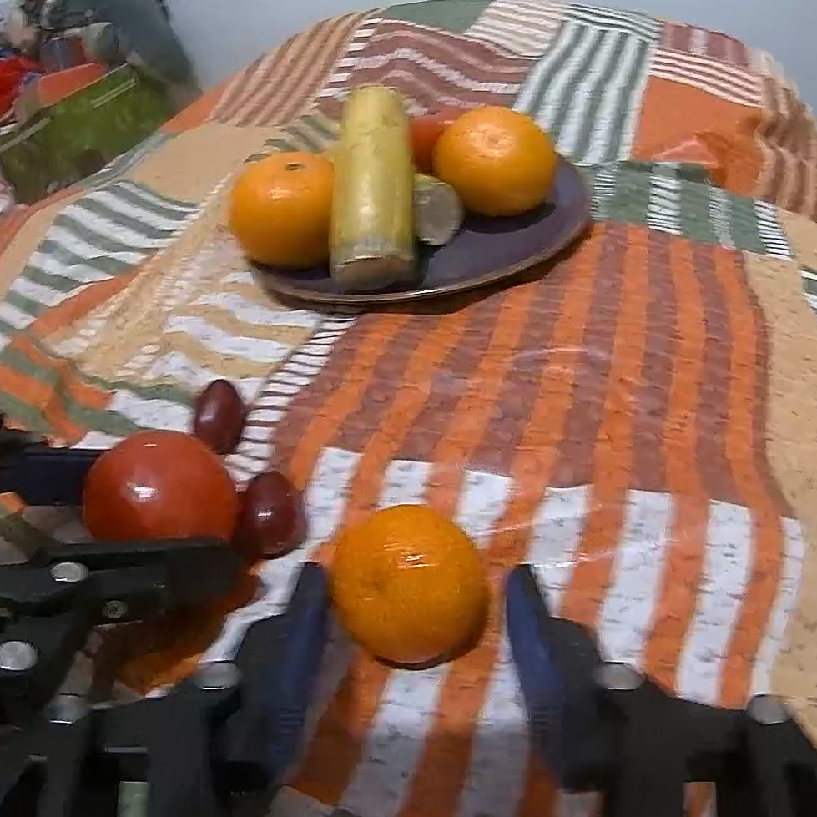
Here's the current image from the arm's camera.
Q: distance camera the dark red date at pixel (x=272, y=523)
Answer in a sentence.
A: That's 14.4 cm.
